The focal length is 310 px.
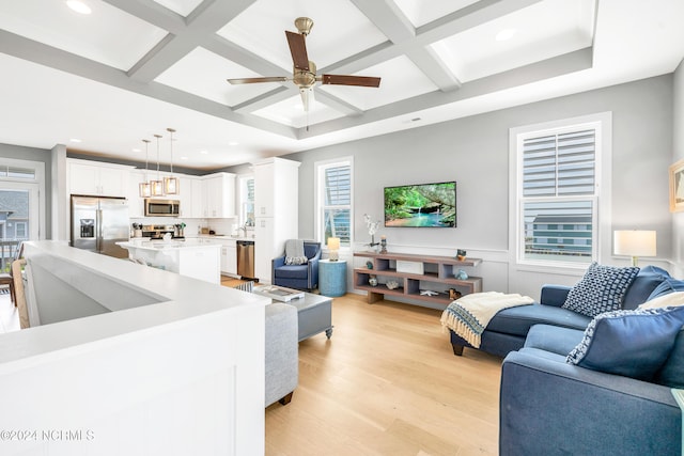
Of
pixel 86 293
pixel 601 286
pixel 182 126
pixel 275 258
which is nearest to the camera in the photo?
pixel 86 293

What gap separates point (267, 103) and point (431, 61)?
2006mm

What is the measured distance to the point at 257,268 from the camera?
5.95 m

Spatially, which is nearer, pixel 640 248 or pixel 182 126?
pixel 640 248

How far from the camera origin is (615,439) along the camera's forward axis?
1.15 metres

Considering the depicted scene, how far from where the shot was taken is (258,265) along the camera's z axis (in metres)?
5.93

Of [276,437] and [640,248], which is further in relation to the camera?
[640,248]

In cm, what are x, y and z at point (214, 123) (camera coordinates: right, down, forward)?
(-174, -142, 416)

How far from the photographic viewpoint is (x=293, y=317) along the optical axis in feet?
6.67

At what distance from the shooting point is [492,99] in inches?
135

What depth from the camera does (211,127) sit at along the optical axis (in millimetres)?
4332

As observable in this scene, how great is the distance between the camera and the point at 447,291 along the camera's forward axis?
411 centimetres

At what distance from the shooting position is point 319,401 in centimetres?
210

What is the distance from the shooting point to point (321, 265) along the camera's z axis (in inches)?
196

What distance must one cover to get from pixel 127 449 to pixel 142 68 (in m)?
3.28

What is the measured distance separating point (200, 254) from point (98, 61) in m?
2.37

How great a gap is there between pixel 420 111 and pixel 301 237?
318 cm

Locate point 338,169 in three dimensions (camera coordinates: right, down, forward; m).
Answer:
(-0.07, -1.04, 5.44)

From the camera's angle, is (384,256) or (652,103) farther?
(384,256)

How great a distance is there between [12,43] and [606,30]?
4526 millimetres

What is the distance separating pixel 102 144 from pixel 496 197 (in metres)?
6.28

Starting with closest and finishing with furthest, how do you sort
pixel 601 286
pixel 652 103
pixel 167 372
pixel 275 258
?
1. pixel 167 372
2. pixel 601 286
3. pixel 652 103
4. pixel 275 258

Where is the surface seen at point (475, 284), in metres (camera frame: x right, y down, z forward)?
(1.58, 0.67, 3.62)
